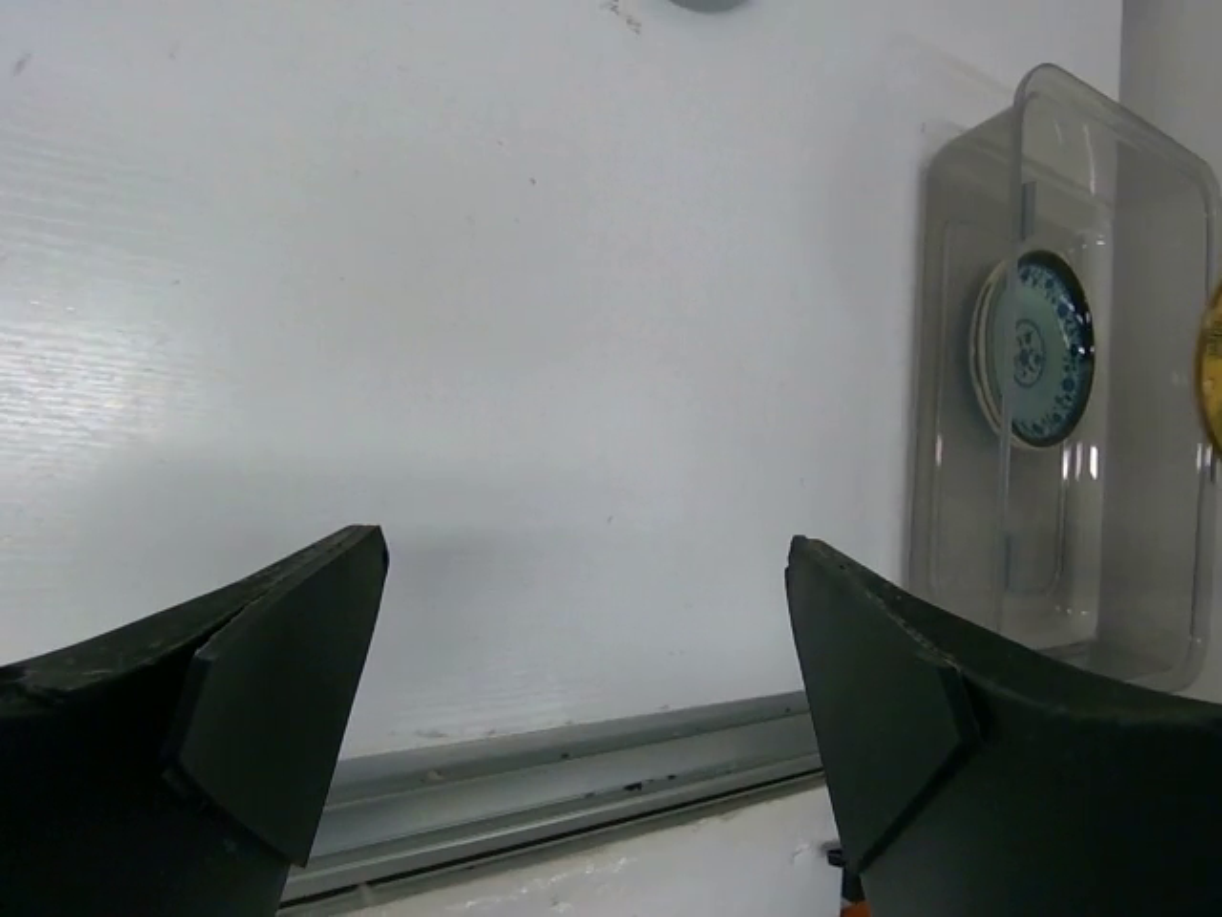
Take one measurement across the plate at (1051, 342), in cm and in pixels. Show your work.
Physical size: about 15.0 cm
Edges: (1032, 251), (1032, 447)
Size in the image = 447 - 251 = 196 px
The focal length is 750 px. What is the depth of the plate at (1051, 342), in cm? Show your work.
Distance = focal length * physical size / size in the image = 750 * 15.0 / 196 = 57.4 cm
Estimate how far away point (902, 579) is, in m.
0.535
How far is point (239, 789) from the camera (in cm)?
9.5
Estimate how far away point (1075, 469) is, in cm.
66.0
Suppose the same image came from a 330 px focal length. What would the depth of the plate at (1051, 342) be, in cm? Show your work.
Distance = focal length * physical size / size in the image = 330 * 15.0 / 196 = 25.3 cm
